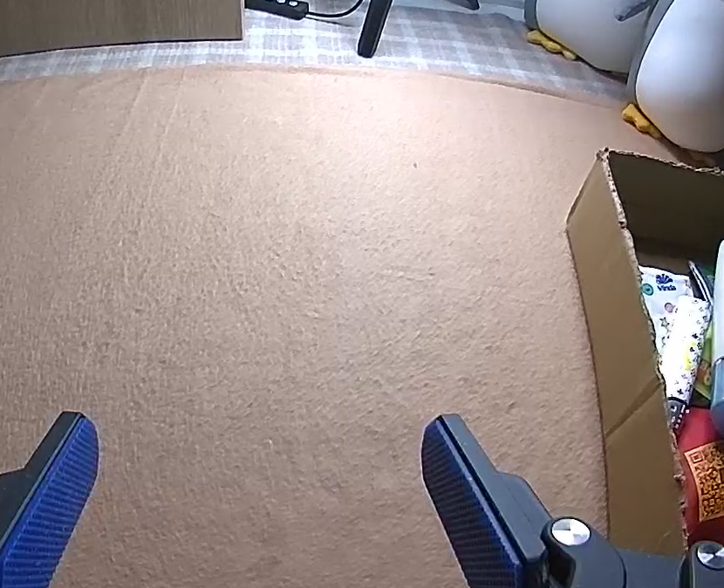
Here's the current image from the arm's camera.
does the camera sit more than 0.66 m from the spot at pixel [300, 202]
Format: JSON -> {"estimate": false}
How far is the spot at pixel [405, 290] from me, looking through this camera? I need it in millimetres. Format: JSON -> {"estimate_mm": 302}
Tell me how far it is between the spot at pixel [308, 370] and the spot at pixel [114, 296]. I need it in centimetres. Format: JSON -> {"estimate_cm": 11.7}
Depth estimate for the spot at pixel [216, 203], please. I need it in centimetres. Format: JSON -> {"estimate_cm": 32.5}
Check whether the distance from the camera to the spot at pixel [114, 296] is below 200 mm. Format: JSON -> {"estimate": false}
